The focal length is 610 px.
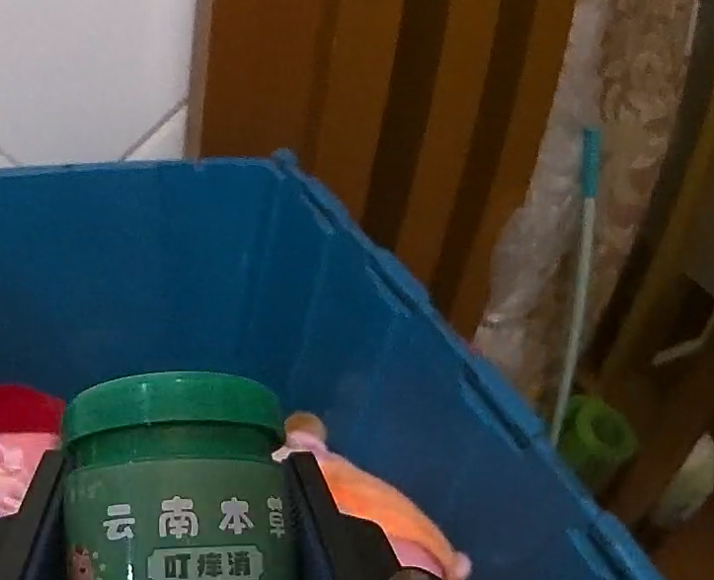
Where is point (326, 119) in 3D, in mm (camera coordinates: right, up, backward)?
(-28, 184, -646)

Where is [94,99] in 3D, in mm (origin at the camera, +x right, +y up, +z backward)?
(-298, 229, -645)

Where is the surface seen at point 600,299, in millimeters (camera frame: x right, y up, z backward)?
(463, -15, -1081)

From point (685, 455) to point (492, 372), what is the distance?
71.6cm

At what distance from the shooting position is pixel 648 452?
35.60 inches

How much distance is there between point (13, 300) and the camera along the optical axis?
1.604 ft

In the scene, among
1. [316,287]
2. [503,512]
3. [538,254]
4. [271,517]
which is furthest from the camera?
[538,254]

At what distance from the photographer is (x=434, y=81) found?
2.258 ft

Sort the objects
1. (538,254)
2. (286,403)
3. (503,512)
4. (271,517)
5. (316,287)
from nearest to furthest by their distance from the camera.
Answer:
(271,517) → (503,512) → (316,287) → (286,403) → (538,254)

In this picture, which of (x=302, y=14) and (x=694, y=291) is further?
(x=694, y=291)

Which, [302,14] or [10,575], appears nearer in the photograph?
[10,575]

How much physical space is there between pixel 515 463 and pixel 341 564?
0.783ft

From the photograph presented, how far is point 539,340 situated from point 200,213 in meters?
0.747

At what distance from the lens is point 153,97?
68.1cm

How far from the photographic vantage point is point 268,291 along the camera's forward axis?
0.558 meters

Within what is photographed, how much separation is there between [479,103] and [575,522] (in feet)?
1.945

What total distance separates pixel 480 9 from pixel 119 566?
71.6 centimetres

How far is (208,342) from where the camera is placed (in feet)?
2.034

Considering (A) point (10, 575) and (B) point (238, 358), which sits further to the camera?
(B) point (238, 358)

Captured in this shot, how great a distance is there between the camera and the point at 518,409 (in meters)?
0.312

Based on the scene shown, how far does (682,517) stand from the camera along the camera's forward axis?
889mm

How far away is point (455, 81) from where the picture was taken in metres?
0.702

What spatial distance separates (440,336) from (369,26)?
39.4 centimetres
